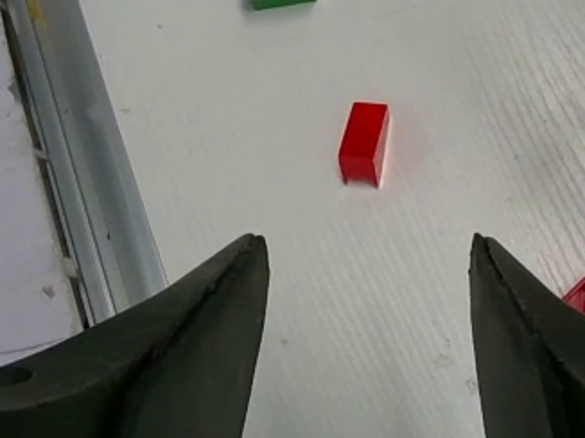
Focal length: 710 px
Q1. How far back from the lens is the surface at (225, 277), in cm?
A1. 12.0 cm

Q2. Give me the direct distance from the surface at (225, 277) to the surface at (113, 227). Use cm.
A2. 23.8 cm

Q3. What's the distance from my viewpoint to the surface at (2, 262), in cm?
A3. 35.3 cm

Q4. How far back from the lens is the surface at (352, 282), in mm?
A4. 305 mm

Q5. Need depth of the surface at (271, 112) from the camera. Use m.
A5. 0.334 m

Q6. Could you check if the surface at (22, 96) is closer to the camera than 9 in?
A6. nope

